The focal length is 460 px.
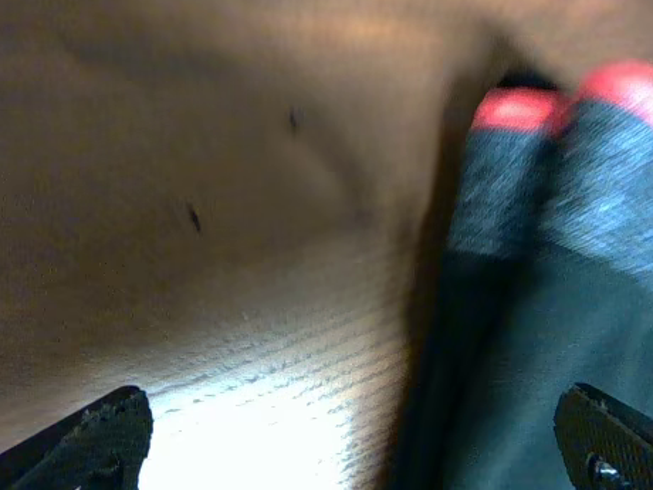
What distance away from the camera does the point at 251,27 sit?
12.9cm

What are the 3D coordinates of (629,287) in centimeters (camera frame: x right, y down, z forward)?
(9.7, 1.4, 14.1)

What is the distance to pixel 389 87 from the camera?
0.473 ft

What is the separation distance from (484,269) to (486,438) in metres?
0.049

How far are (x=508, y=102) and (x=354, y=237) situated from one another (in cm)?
6.3

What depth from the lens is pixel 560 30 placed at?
169 millimetres

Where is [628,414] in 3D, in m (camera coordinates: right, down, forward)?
(0.051, 0.028, 0.074)

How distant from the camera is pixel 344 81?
13.9cm

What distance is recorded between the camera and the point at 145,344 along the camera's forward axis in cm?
12.2

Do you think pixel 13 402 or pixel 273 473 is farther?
pixel 273 473

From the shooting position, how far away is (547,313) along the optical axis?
0.420ft

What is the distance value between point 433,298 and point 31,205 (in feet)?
0.380

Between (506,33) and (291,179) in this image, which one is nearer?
(291,179)

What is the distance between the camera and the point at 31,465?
0.065 metres

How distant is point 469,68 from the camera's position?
0.155 m

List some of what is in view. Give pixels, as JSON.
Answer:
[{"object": "black fabric", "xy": [608, 317]}]

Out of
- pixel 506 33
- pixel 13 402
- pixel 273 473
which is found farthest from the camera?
pixel 506 33

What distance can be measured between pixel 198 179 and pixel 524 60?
123 millimetres
